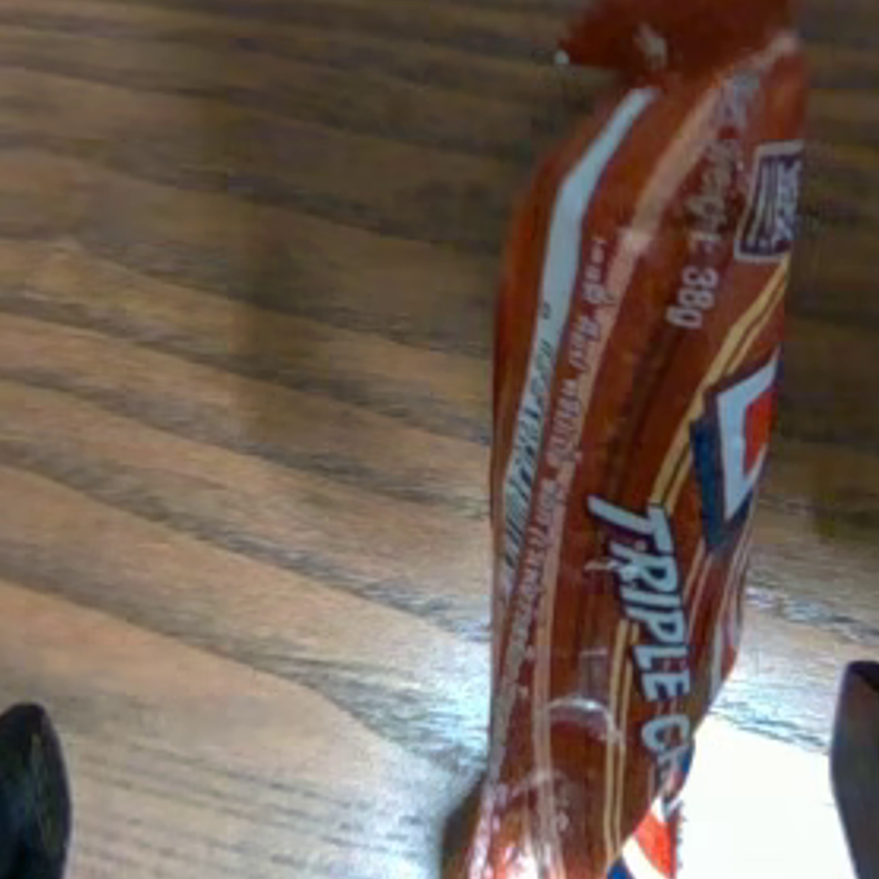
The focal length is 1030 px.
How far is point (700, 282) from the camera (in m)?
0.074
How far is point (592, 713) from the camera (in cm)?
8.6
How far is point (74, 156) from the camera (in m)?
0.137
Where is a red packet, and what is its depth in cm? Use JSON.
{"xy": [643, 279], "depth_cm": 7.6}
